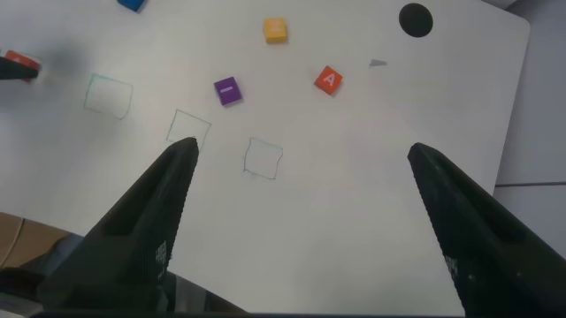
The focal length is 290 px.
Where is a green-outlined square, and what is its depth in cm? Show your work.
Location: (109, 92)
Opposite edges: (86, 90), (130, 103)
Size in the image = sqrt((130 - 86)^2 + (103 - 90)^2) = 46 px
Actual size ≈ 6.1 cm
Depth = focal length * actual size / size in the image = 290 * 6.1 / 46 = 38.5 cm
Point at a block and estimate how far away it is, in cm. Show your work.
Location: (274, 23)
Opposite edges: (273, 17), (276, 42)
Size in the image = sqrt((276 - 273)^2 + (42 - 17)^2) = 25 px
Actual size ≈ 3.5 cm
Depth = focal length * actual size / size in the image = 290 * 3.5 / 25 = 40.6 cm
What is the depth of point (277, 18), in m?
0.42
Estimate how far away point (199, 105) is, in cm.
40.6
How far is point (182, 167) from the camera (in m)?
0.11
